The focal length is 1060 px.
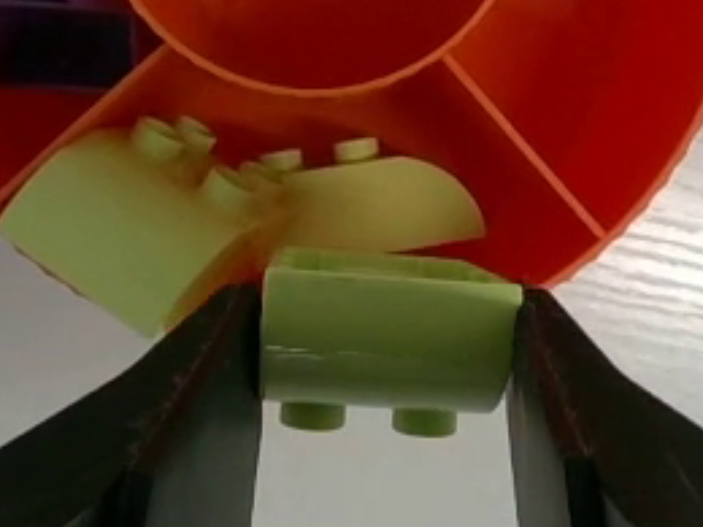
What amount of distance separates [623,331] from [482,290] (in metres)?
0.15

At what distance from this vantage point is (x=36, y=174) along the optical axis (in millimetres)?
174

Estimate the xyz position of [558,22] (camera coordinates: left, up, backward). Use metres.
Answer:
(-0.048, 0.055, -0.237)

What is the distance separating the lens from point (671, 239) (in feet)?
0.90

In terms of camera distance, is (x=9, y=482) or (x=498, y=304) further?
(x=498, y=304)

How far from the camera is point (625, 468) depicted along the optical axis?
82 mm

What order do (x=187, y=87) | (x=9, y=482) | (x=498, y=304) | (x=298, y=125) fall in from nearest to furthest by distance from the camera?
(x=9, y=482) < (x=498, y=304) < (x=187, y=87) < (x=298, y=125)

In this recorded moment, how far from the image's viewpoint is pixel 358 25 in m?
0.24

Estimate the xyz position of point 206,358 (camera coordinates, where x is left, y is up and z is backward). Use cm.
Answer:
(1.5, -1.0, -11.4)

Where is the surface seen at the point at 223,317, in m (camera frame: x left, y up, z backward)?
(0.015, -0.006, -0.130)

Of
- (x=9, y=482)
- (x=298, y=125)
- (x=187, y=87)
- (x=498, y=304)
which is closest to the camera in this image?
(x=9, y=482)

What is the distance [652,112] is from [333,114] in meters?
0.06

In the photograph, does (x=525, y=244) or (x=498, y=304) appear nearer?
(x=498, y=304)

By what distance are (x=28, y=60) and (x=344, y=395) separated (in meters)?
0.10

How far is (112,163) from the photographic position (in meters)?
0.18

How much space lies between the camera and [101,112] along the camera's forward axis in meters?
0.18

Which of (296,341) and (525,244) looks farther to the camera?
(525,244)

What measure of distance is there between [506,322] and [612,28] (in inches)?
4.21

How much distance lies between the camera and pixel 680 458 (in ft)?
0.27

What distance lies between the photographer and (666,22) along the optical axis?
197mm

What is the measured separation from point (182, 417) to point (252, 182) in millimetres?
98

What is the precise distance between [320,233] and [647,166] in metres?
0.06

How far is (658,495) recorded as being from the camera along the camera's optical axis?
0.243 ft
